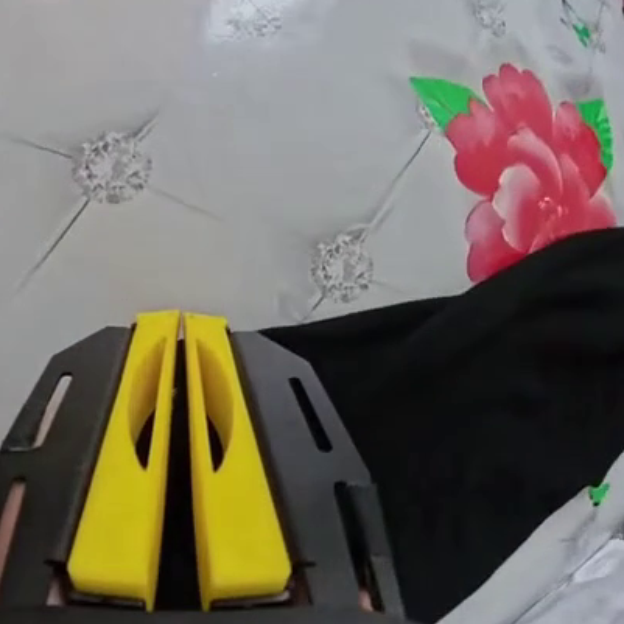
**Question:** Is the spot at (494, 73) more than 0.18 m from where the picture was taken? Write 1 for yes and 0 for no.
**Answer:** 1

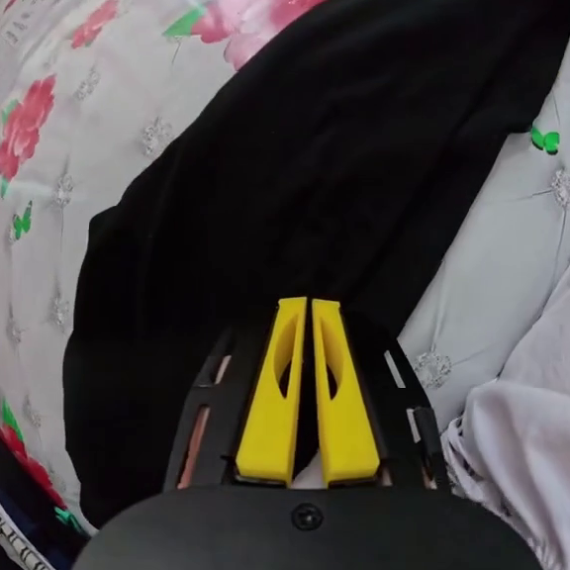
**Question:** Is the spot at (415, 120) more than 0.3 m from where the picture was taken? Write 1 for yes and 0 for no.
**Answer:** 0

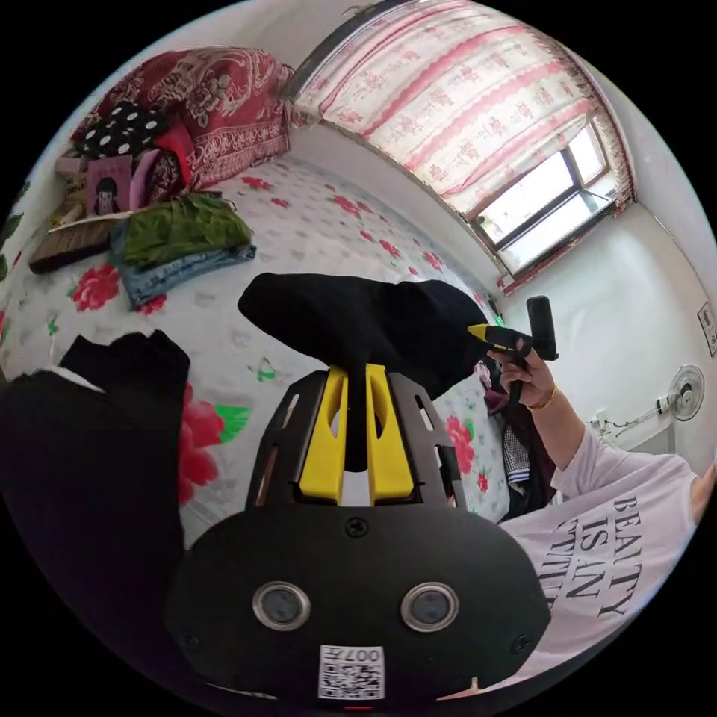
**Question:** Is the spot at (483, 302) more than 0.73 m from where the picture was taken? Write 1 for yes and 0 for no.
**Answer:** 1

